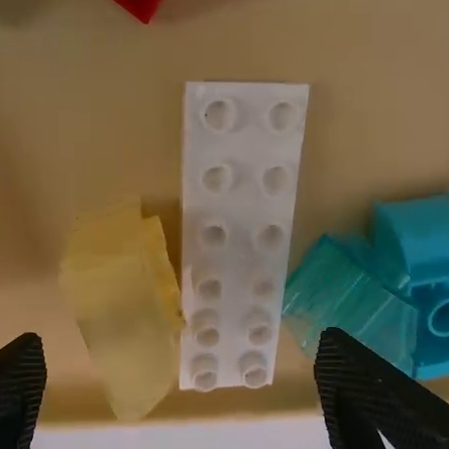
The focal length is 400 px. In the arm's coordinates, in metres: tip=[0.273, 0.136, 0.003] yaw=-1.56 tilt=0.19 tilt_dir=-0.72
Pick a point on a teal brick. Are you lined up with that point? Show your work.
Teal brick: pixel (440, 232)
Spot straight below the gripper: (170, 298)
Error right in the image: about 0.077 m
Error up in the image: about 0.020 m
Image right, in the arm's axes = (cos(yaw), sin(yaw)) = (cos(-1.56), sin(-1.56)) = (0.011, -1.000)
Image up, in the arm's axes = (-sin(yaw), cos(yaw)) = (1.000, 0.011)
Move = error right * image right + error up * image up = 0.077 * (0.011, -1.000) + 0.020 * (1.000, 0.011) = (0.021, -0.077) m
Target = tip + move = (0.273, 0.136) + (0.021, -0.077) = (0.294, 0.059) m
Distance to move = sqrt(0.021^2 + (-0.077)^2) = 0.080 m
Lined up (within 0.02 m)? 0.080 >= 0.02, so no
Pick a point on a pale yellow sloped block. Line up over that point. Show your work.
Pale yellow sloped block: pixel (120, 314)
Spot straight below the gripper: (170, 298)
Error right in the image: about -0.014 m
Error up in the image: about 0.013 m, after correcting for the viewing angle (in raw pixels, the point is below the landing spot)
Image right, in the arm's axes = (cos(yaw), sin(yaw)) = (cos(-1.56), sin(-1.56)) = (0.011, -1.000)
Image up, in the arm's axes = (-sin(yaw), cos(yaw)) = (1.000, 0.011)
Move = error right * image right + error up * image up = -0.014 * (0.011, -1.000) + 0.013 * (1.000, 0.011) = (0.013, 0.014) m
Target = tip + move = (0.273, 0.136) + (0.013, 0.014) = (0.286, 0.150) m
Distance to move = sqrt(0.013^2 + 0.014^2) = 0.019 m
Lined up to begin with (within 0.02 m)? 0.019 < 0.02, so yes
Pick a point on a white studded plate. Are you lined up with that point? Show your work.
White studded plate: pixel (236, 227)
Spot straight below the gripper: (170, 298)
Error right in the image: about 0.019 m
Error up in the image: about 0.022 m
Image right, in the arm's axes = (cos(yaw), sin(yaw)) = (cos(-1.56), sin(-1.56)) = (0.011, -1.000)
Image up, in the arm's axes = (-sin(yaw), cos(yaw)) = (1.000, 0.011)
Move = error right * image right + error up * image up = 0.019 * (0.011, -1.000) + 0.022 * (1.000, 0.011) = (0.022, -0.019) m
Target = tip + move = (0.273, 0.136) + (0.022, -0.019) = (0.295, 0.117) m
Distance to move = sqrt(0.022^2 + (-0.019)^2) = 0.029 m
Lined up (within 0.02 m)? 0.029 >= 0.02, so no
